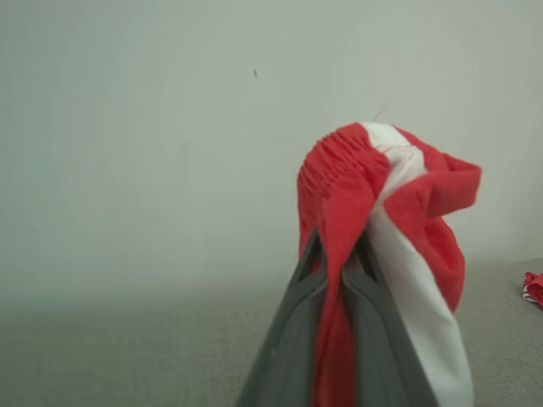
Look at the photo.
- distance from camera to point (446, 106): 48.3 cm
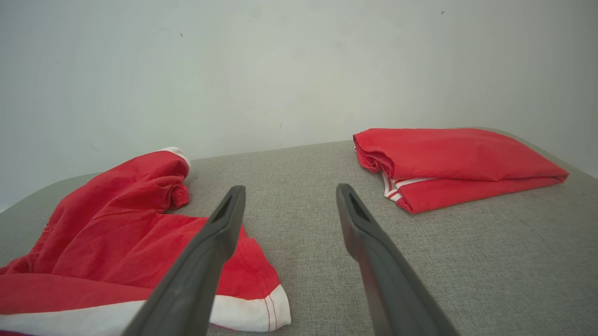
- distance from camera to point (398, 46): 47.6 cm
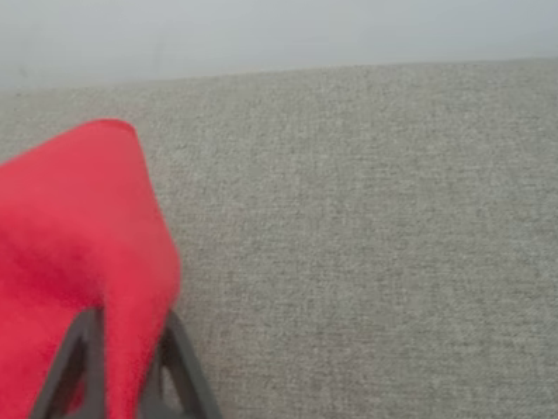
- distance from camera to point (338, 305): 18.5 cm
